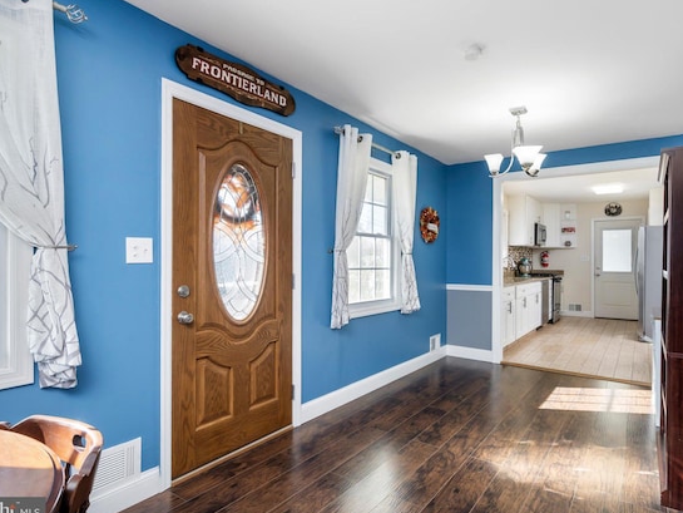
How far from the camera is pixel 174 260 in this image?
227 cm

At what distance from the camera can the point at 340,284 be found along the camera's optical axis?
3.32 m

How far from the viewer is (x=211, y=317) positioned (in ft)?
8.09

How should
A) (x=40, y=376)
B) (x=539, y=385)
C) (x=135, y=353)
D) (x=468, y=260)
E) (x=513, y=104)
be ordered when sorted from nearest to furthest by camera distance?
1. (x=40, y=376)
2. (x=135, y=353)
3. (x=513, y=104)
4. (x=539, y=385)
5. (x=468, y=260)

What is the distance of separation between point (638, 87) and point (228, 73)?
277 cm

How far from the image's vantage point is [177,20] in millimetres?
2236

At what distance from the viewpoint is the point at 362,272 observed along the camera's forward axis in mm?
3914

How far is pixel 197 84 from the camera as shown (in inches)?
94.4

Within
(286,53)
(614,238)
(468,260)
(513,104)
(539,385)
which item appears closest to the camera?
(286,53)

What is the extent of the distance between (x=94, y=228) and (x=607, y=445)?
3.31m

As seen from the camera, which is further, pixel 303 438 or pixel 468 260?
pixel 468 260

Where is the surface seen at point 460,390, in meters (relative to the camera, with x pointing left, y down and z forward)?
(-1.12, 1.26, 3.86)

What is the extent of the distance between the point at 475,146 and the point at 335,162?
183 centimetres

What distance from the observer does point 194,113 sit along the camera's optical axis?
2365mm

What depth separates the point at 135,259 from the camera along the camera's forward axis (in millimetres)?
2122

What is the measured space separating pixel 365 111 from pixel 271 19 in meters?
1.44

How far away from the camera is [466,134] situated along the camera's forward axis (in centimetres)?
401

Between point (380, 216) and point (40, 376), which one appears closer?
point (40, 376)

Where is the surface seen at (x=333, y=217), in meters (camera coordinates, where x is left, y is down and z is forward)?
(0.06, -0.31, 3.38)

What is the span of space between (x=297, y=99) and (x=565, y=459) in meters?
3.00

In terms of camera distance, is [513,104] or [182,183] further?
[513,104]

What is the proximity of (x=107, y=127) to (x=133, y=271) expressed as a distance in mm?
691

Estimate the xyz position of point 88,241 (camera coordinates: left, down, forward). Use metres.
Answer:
(1.14, -0.07, 1.95)
